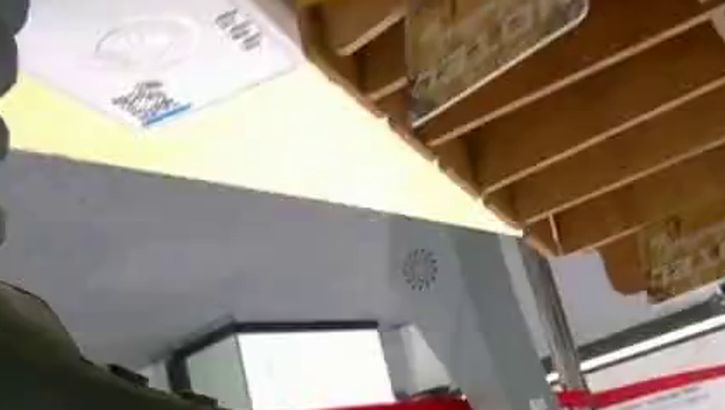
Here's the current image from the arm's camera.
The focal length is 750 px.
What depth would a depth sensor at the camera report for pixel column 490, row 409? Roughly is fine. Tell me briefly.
That's 1468 mm.
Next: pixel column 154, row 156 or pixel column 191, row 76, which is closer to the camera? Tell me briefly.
Pretty sure it's pixel column 191, row 76.
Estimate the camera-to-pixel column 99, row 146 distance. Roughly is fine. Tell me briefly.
That's 388 mm.
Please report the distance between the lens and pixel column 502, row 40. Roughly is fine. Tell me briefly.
It's about 180 mm away.
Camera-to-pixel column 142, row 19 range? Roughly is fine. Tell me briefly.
Roughly 266 mm from the viewpoint.
